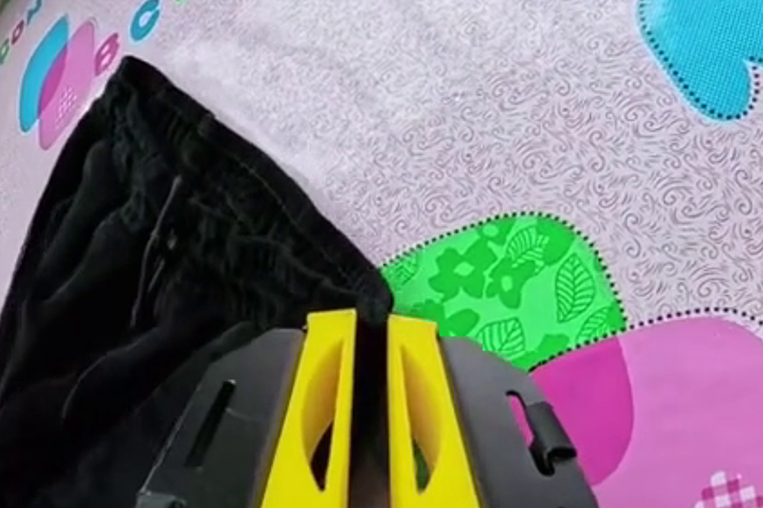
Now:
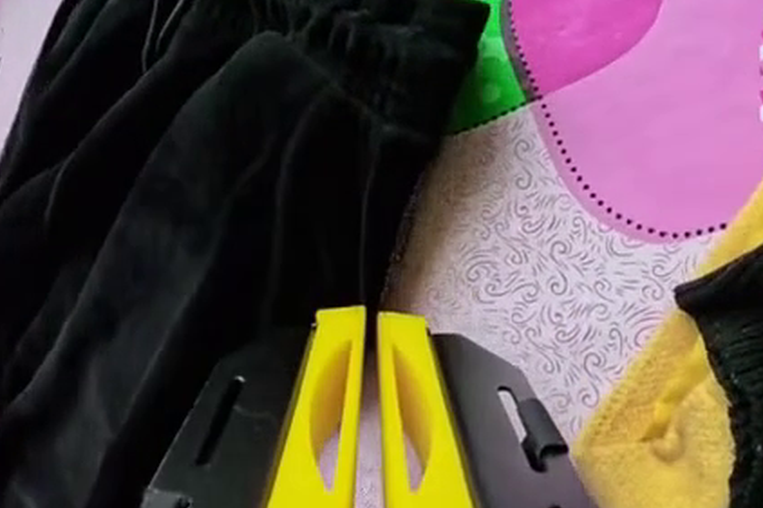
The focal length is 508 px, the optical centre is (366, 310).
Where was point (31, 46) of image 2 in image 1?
[21, 210]
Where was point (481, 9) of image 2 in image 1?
hidden
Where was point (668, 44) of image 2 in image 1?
[620, 493]
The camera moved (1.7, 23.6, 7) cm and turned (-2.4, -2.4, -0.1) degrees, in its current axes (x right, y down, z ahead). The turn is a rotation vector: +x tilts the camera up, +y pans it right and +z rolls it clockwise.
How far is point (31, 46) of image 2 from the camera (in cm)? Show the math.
Match in image 1: (21, 210)
Lens distortion: too large to triangulate
Estimated depth ~ 68.4 cm
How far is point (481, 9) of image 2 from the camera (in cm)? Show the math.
Match in image 1: hidden, so can't triangulate
Estimated depth ~ 24.1 cm
